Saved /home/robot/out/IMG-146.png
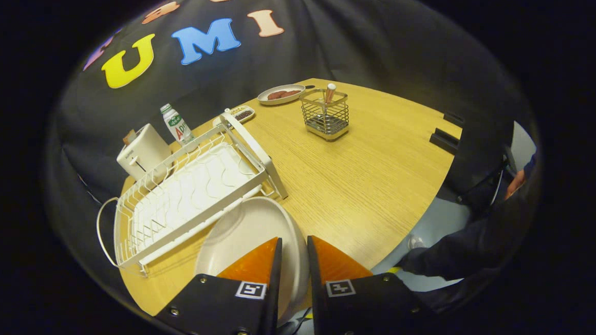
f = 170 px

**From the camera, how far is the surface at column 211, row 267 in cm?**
17.1cm.

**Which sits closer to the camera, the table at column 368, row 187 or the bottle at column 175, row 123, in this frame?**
The table.

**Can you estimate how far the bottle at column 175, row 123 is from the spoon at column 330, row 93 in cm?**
42.8cm.

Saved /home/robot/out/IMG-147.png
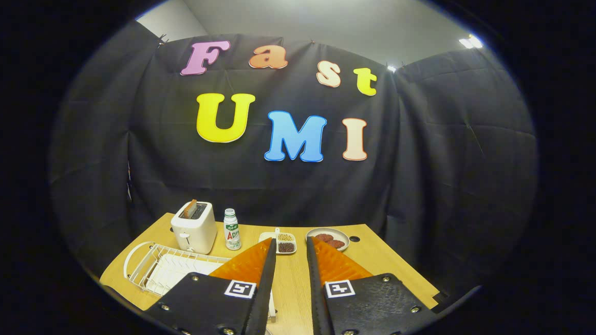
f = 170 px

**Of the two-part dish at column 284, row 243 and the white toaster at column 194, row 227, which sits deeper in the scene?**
The two-part dish.

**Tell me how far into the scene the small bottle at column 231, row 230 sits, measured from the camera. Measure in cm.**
51.4cm.

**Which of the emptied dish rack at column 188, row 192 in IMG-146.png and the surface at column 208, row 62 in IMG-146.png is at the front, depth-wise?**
The emptied dish rack at column 188, row 192 in IMG-146.png.

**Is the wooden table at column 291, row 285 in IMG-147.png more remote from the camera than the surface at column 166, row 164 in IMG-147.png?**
No.

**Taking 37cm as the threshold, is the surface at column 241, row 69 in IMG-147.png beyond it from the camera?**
Yes.

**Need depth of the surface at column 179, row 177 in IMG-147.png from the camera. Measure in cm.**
74.7cm.

